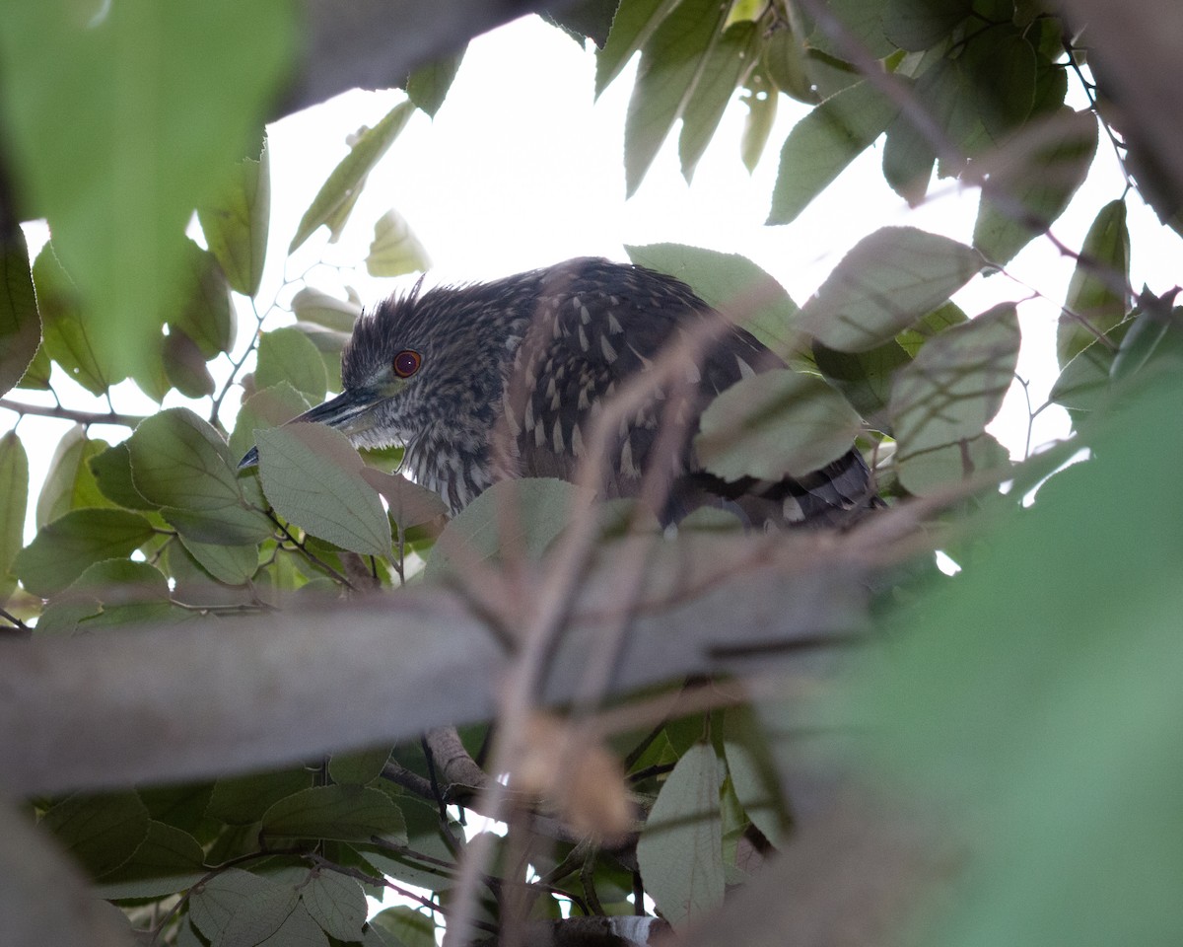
grip width for the green leaf near x=684, y=840 ... 4.1 centimeters.
the green leaf near x=684, y=840 measured length ... 9.2 centimeters.
length of the out-of-focus leaf near x=886, y=286 ... 8.8 centimeters.
